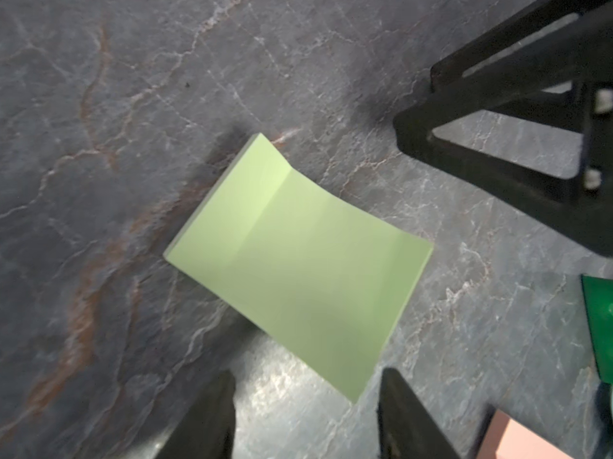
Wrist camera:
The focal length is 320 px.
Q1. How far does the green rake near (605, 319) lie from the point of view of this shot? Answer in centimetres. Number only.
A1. 22.7

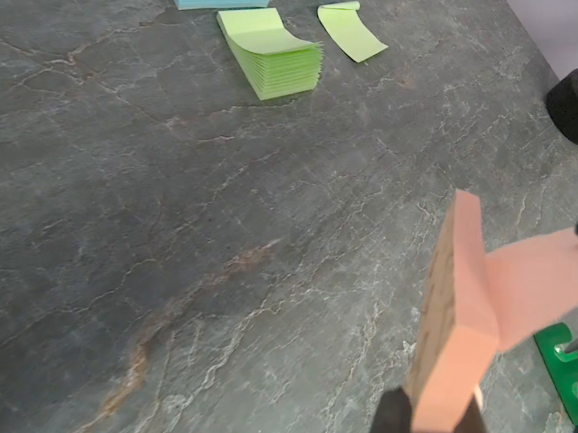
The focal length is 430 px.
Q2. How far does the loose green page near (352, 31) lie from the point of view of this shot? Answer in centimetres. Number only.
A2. 41.5

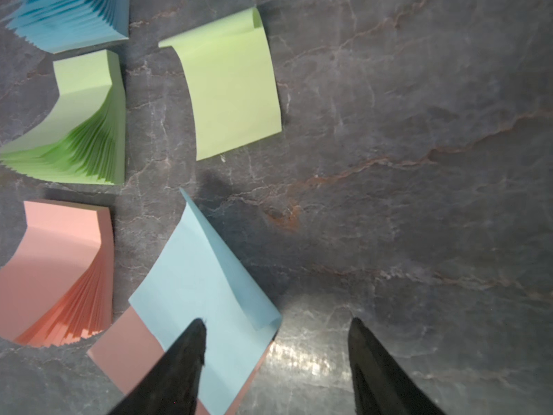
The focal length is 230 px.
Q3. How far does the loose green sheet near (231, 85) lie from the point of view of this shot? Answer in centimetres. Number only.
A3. 12.1

